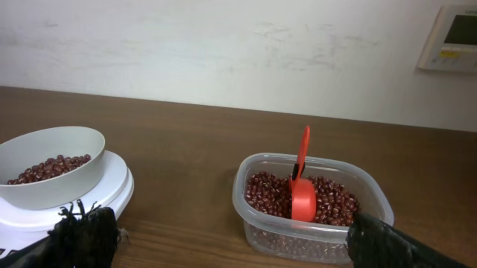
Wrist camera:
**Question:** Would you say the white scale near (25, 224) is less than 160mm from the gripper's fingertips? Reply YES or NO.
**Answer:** NO

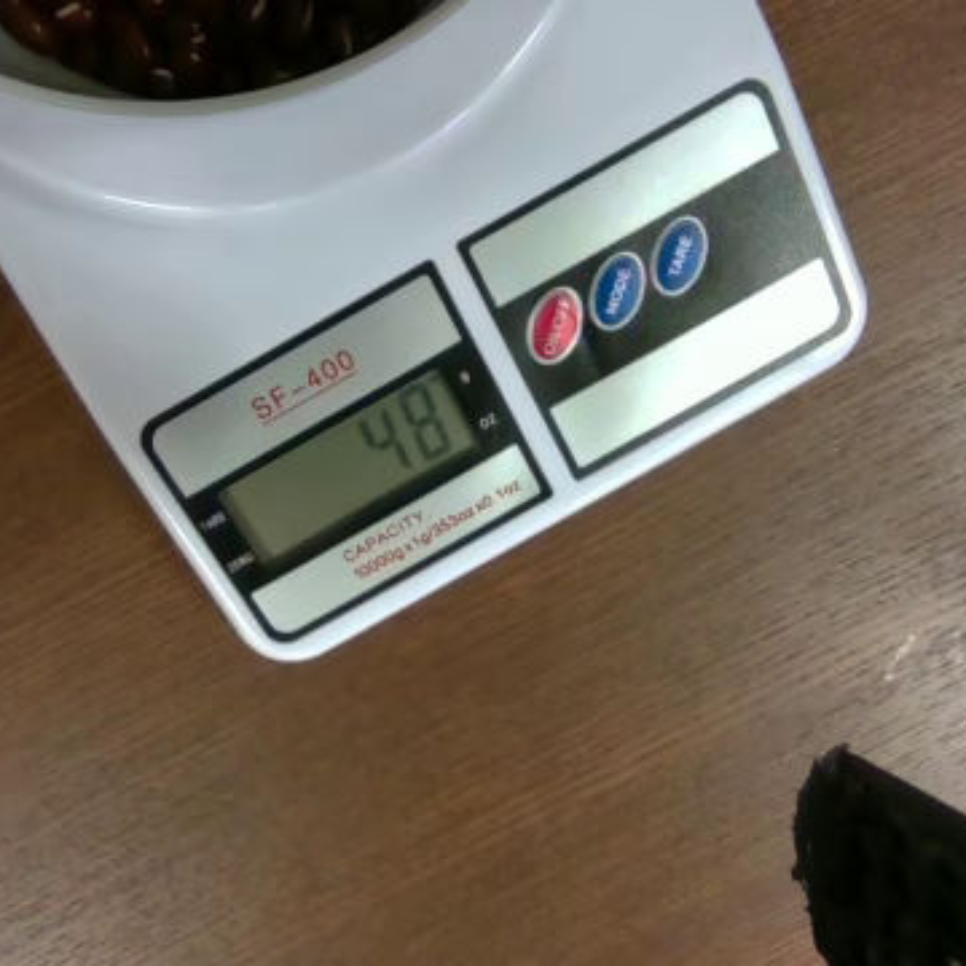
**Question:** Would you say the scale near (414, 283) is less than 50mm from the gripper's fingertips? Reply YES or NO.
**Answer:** NO

